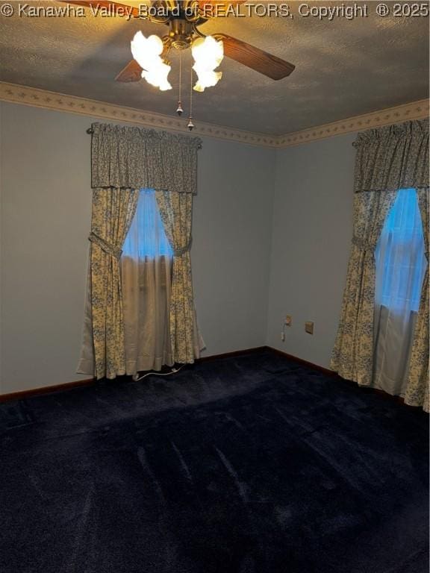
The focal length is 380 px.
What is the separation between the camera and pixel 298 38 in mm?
2027

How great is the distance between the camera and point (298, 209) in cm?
420

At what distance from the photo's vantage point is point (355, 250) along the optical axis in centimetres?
354

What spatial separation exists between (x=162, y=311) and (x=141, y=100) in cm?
191

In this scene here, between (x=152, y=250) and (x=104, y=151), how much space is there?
97 centimetres

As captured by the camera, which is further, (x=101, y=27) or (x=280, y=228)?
(x=280, y=228)

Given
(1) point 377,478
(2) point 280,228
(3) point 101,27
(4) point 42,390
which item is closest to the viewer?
(3) point 101,27

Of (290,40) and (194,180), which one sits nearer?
(290,40)

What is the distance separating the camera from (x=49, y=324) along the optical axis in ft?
11.0

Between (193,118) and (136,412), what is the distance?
2.71 meters

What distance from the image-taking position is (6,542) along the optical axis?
1.82 m

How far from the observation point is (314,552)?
1.82 m

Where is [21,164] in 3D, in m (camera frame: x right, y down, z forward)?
(-1.56, -0.98, 3.07)

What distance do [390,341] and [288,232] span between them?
1.64m

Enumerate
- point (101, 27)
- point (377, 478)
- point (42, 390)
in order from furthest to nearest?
point (42, 390) > point (377, 478) > point (101, 27)

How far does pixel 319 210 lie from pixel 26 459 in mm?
3355

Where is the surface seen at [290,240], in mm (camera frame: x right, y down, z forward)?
(859, -521, 4336)

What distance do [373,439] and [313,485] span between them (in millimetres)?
755

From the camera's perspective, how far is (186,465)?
2426 mm

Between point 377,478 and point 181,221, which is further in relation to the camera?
point 181,221

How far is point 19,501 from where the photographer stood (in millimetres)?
2090

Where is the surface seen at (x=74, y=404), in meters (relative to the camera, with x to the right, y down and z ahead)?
(-1.18, 0.98, 3.20)

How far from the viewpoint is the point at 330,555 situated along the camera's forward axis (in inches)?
71.2
